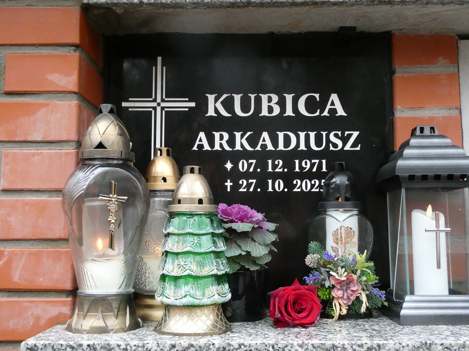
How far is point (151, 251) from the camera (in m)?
0.884
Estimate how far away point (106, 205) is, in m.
0.775
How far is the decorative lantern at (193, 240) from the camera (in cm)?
83.0
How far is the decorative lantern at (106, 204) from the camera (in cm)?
84.0
